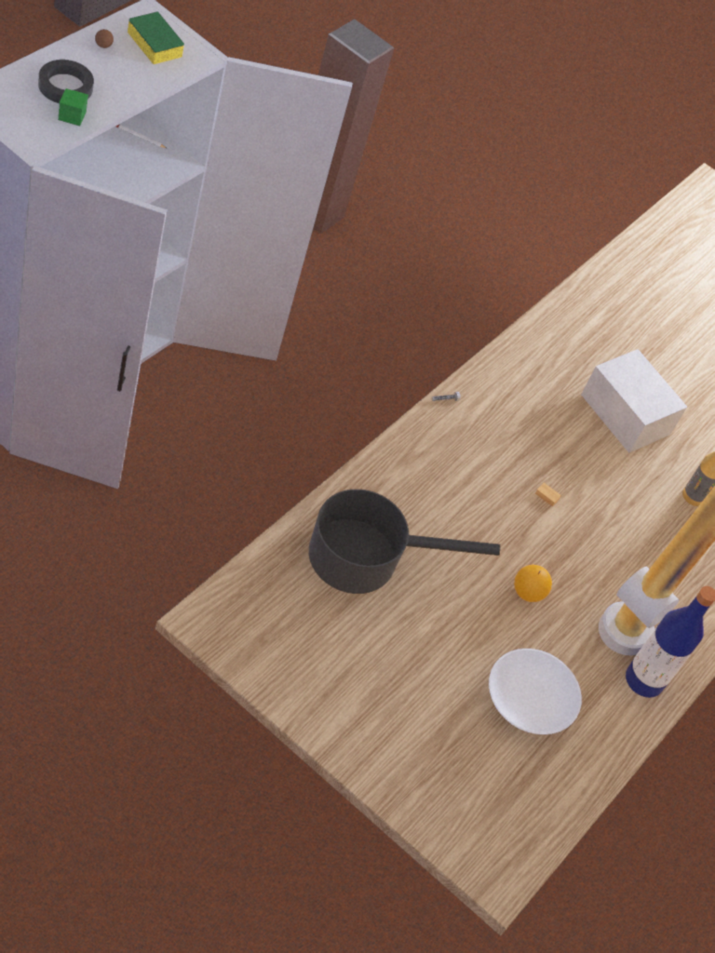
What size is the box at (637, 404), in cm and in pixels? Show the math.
True span ~ 19.8 cm
Opposite edges: (603, 363), (663, 437)
Apparent span = sqrt((663 - 603)**2 + (437 - 363)**2) = 95 px
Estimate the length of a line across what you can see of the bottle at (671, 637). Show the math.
True span ~ 7.3 cm
Opposite edges: (657, 627), (691, 653)
Apparent span = sqrt((691 - 657)**2 + (653 - 627)**2) = 43 px
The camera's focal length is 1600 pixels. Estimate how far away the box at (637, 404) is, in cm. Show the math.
Distance from the camera = focal length * true span / apparent span = 1600 * 19.8 / 95 = 333.5 cm
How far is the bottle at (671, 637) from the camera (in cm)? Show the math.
Distance from the camera = focal length * true span / apparent span = 1600 * 7.3 / 43 = 271.6 cm
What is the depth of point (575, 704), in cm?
282.4
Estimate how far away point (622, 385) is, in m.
3.22
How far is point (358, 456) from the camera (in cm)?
308.9
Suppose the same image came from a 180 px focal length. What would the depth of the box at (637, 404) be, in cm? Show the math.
Distance from the camera = focal length * true span / apparent span = 180 * 19.8 / 95 = 37.5 cm
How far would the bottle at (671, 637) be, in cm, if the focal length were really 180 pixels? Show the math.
Distance from the camera = focal length * true span / apparent span = 180 * 7.3 / 43 = 30.6 cm
